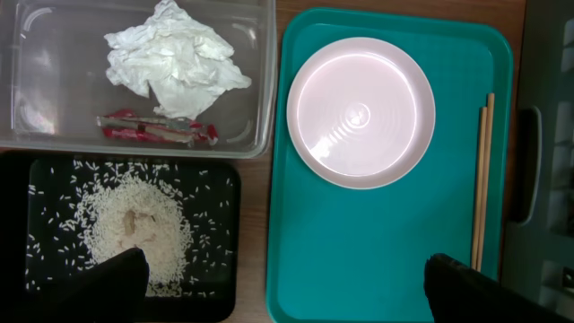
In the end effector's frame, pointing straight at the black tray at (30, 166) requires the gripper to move down.
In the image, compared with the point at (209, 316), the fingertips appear higher.
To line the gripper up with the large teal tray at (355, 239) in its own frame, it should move 0.089 m to the right and 0.186 m down.
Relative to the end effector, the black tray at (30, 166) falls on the left.
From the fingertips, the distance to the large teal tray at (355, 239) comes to 0.308 m.
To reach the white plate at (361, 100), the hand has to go right.
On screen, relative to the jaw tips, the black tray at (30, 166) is higher.
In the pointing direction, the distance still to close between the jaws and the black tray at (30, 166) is 0.239 m.
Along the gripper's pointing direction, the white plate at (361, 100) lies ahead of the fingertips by 0.304 m.
